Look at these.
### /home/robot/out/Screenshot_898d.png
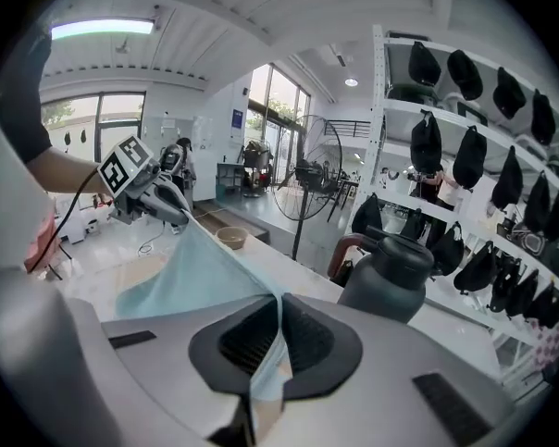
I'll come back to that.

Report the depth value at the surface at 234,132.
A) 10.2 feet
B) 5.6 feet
A
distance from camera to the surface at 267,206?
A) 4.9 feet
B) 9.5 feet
B
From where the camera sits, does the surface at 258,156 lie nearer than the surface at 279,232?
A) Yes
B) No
B
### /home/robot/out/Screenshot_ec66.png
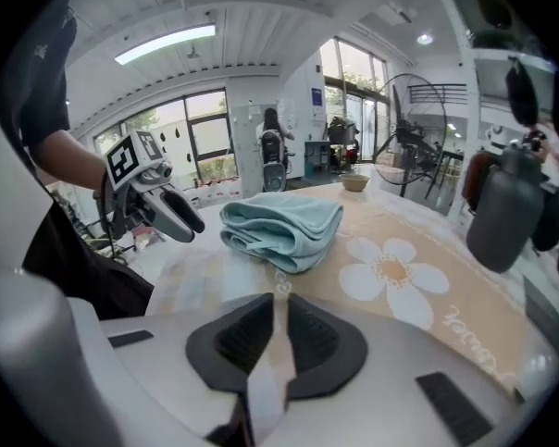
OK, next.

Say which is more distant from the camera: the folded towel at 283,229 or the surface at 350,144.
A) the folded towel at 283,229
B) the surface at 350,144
B
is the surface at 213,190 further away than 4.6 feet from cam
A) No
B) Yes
B
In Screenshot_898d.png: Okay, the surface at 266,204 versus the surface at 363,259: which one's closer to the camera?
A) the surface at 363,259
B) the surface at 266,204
A
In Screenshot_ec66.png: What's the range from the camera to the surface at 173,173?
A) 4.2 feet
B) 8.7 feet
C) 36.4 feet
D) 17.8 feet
B
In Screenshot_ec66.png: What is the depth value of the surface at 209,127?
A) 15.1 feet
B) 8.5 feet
B
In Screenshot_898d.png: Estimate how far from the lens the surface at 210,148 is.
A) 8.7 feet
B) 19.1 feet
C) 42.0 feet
A
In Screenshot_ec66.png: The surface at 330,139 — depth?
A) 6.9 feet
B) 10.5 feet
B
